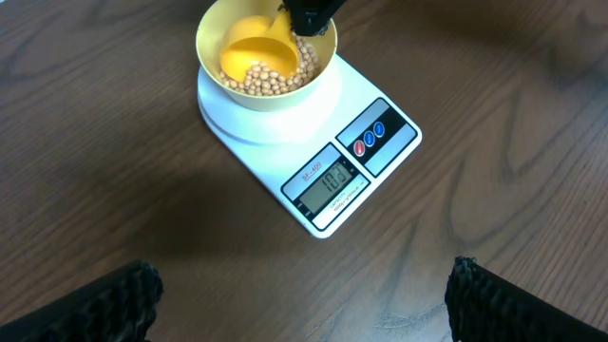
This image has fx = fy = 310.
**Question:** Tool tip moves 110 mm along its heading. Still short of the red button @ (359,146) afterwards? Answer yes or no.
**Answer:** Yes

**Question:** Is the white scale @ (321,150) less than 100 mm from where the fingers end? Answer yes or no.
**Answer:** No

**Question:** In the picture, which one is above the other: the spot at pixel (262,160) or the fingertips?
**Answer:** The spot at pixel (262,160)

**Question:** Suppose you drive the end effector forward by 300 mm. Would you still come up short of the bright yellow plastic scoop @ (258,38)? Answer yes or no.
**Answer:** No

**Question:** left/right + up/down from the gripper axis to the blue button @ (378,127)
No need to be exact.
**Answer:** 71 mm to the right, then 23 mm down

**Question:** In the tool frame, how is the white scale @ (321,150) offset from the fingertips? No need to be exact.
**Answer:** 15 mm to the right, then 39 mm down, then 201 mm forward

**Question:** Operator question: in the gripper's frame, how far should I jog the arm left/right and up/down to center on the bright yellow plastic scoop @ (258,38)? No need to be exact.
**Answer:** 36 mm to the left, then 60 mm up

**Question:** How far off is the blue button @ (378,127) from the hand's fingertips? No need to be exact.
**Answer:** 234 mm

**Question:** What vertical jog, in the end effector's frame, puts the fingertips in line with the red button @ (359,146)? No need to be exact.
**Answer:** 38 mm down

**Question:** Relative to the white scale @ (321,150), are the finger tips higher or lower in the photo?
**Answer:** Lower

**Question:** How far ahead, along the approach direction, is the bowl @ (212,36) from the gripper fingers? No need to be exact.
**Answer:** 231 mm

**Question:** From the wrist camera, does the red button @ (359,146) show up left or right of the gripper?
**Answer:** Right

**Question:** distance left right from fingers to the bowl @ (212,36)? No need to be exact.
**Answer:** 84 mm to the left

